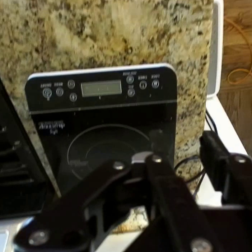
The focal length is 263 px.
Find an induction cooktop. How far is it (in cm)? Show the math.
Position in the image: (106, 123)
Opposite edges: (38, 133), (176, 122)
Apparent span = sqrt((176 - 38)**2 + (133 - 122)**2) = 138 px
Physical span ~ 28.6 cm
Distance = focal length * physical span / apparent span = 263 * 28.6 / 138 = 54.5 cm
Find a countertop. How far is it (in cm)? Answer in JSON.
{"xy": [106, 33], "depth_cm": 48.8}
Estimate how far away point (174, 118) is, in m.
0.544
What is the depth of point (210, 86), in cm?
111.3
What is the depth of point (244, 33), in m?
1.454
